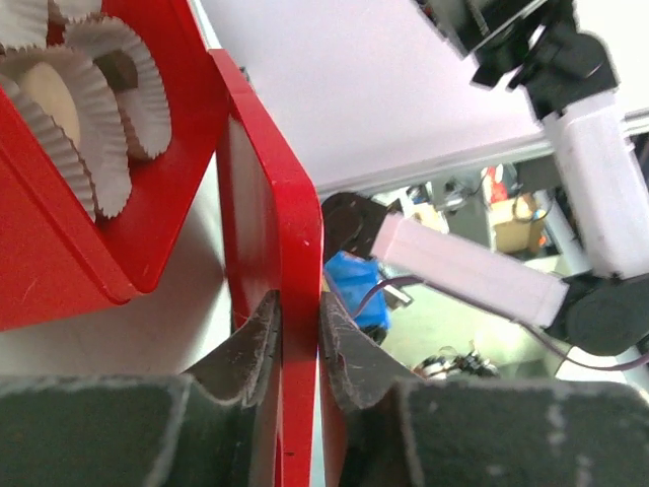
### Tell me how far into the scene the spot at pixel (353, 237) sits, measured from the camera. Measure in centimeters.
45

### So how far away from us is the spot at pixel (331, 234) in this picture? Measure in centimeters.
45

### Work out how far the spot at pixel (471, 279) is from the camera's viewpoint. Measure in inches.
18

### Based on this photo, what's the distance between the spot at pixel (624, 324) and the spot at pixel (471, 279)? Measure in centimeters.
14

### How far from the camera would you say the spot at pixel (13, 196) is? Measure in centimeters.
12

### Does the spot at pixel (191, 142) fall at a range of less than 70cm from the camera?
yes

